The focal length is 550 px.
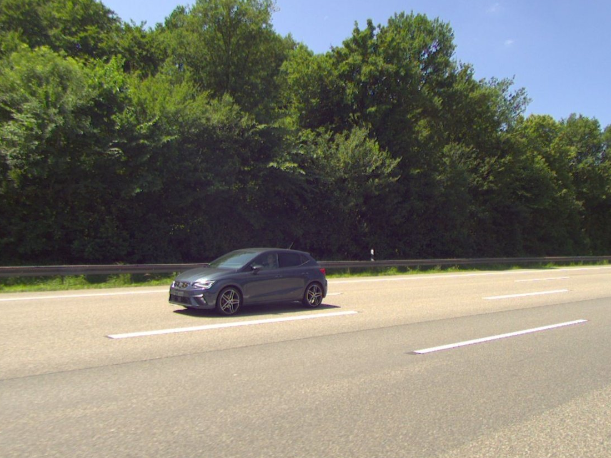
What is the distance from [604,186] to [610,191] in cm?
99

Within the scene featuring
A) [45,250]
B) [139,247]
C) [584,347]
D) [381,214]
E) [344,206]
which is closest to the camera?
[584,347]

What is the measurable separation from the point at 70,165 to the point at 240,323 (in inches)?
637

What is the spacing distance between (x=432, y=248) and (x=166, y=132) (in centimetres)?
2390

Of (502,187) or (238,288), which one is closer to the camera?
(238,288)

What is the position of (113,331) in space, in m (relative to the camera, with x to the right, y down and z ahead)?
(-3.28, 1.69, 9.23)

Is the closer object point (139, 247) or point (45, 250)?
point (45, 250)

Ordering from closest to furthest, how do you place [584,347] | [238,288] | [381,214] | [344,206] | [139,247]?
[584,347] < [238,288] < [139,247] < [344,206] < [381,214]

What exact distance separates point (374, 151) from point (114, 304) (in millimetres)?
23779

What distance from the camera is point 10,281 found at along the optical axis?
65.7 ft

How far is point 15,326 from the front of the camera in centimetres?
957

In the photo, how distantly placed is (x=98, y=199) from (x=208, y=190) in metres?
5.05

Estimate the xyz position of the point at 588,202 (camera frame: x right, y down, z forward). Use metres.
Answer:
(31.14, -2.79, 62.59)

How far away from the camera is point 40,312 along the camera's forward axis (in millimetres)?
11568

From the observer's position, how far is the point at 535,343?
871 cm

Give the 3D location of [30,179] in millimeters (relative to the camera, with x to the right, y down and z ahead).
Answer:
(-11547, -1995, 22703)

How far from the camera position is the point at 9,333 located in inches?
352

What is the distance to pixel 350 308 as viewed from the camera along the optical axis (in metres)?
13.1

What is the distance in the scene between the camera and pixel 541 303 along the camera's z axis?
1504 cm

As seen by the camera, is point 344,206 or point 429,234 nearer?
point 344,206

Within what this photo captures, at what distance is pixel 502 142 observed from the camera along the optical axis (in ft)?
153

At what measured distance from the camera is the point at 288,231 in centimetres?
3266

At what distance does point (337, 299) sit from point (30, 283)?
12.4 meters
